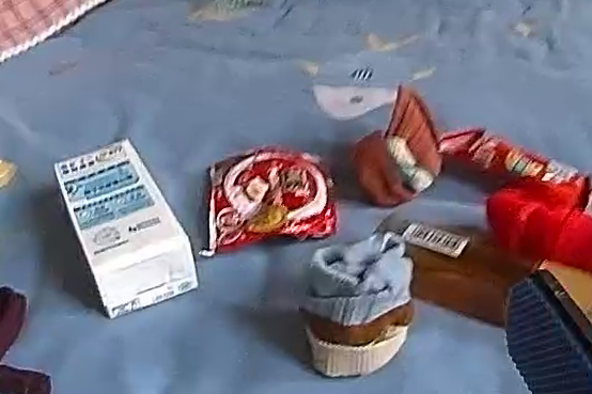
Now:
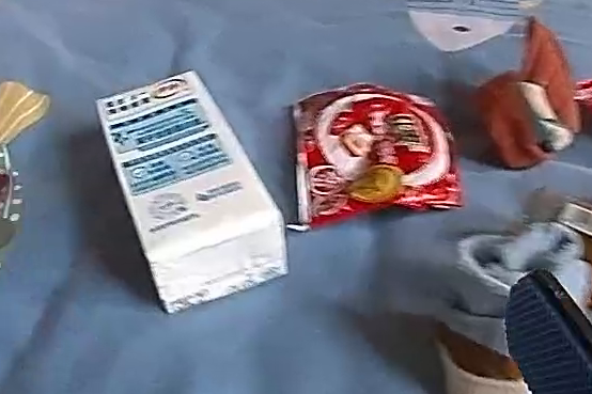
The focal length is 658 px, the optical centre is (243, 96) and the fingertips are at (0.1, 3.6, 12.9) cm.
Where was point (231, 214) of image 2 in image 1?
[153, 239]
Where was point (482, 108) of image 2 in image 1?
[356, 159]
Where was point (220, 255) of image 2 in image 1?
[146, 271]
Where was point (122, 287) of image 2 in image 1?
[75, 301]
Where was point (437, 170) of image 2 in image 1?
[316, 208]
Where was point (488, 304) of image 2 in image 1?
[331, 288]
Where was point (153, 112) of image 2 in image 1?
[97, 171]
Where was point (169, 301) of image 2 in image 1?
[110, 307]
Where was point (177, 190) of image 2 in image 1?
[113, 225]
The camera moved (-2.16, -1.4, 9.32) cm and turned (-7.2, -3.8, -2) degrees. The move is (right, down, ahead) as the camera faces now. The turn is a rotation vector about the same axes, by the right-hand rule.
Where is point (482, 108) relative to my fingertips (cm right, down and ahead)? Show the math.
Same point in image 1: (356, 159)
Lens distortion: too large to triangulate
Depth ≈ 31.2 cm
Right of the camera ≈ 11.9 cm
Down from the camera ≈ 0.6 cm
Offset = (right, down, depth) - fingertips = (11.9, 0.6, 31.2) - (0.1, 3.6, 12.9) = (11.8, -3.0, 18.3) cm
Between the fingers? no
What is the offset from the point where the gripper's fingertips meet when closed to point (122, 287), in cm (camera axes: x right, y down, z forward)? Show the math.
Same point in image 1: (75, 301)
Lens distortion: too large to triangulate
Depth ≈ 26.3 cm
Right of the camera ≈ -5.0 cm
Down from the camera ≈ 8.0 cm
Offset = (right, down, depth) - fingertips = (-5.0, 8.0, 26.3) - (0.1, 3.6, 12.9) = (-5.1, 4.4, 13.4) cm
Between the fingers? no
